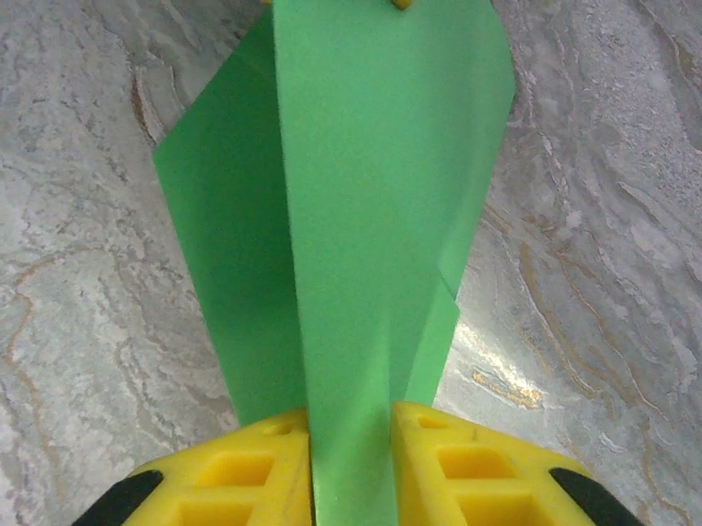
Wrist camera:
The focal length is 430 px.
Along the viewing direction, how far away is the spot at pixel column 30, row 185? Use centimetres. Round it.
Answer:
11
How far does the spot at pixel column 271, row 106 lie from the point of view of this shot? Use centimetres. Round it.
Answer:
13
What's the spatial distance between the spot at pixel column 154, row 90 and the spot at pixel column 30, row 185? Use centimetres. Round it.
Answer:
4
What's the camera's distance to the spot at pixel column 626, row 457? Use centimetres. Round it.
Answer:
13
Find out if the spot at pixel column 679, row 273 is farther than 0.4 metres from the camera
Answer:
no
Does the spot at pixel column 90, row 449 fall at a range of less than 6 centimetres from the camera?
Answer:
no
